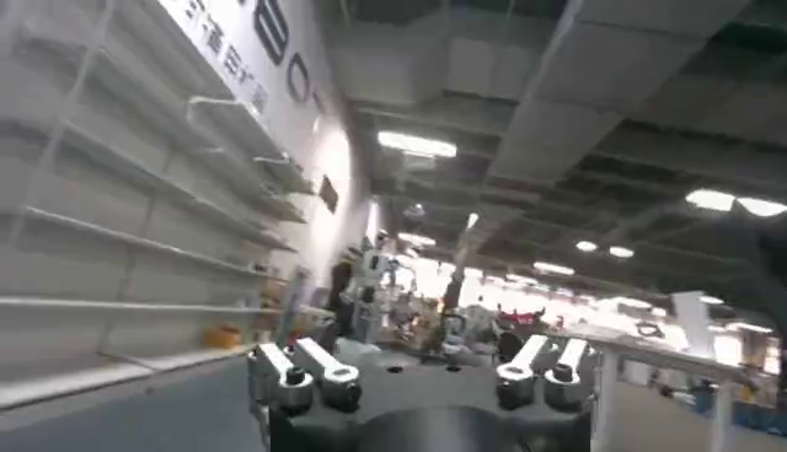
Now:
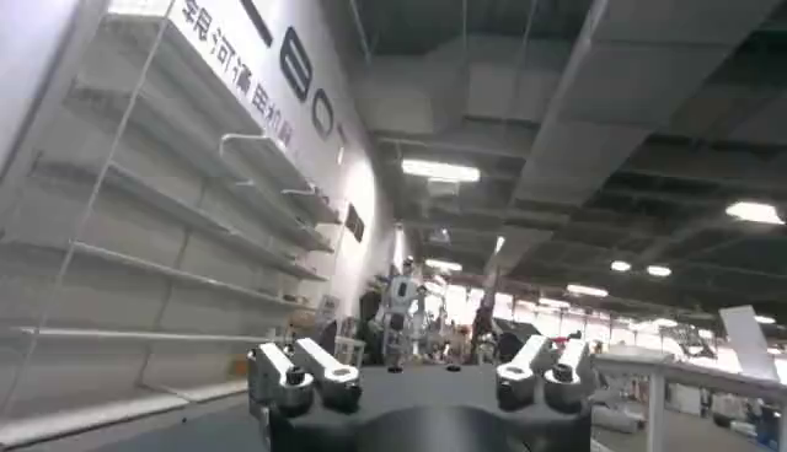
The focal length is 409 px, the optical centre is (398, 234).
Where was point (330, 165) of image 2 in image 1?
[304, 133]
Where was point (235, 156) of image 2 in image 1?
[204, 121]
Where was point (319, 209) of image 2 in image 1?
[291, 179]
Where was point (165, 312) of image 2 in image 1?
[128, 281]
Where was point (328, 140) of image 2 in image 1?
[304, 108]
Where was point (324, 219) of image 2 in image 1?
[296, 189]
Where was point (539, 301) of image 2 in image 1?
[507, 277]
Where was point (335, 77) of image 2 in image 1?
[312, 42]
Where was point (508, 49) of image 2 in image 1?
[490, 24]
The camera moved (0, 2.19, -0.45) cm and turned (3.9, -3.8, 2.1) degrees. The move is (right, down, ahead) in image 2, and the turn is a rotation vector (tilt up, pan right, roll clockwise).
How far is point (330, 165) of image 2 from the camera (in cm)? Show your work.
Same point in image 1: (304, 133)
Lens distortion: small
With the camera's turn undone = (304, 133) rotated by (-3.9, 3.8, -2.1) degrees = (330, 166)
Shift in y = 166 - 165 = 1 px, too small to triangulate
Estimated depth ~ 480.8 cm
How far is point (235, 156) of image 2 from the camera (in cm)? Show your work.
Same point in image 1: (204, 121)
Lens distortion: small
With the camera's turn undone = (204, 121) rotated by (-3.9, 3.8, -2.1) degrees = (236, 160)
Shift in y = 160 - 156 = 4 px, too small to triangulate
Estimated depth ~ 269.7 cm
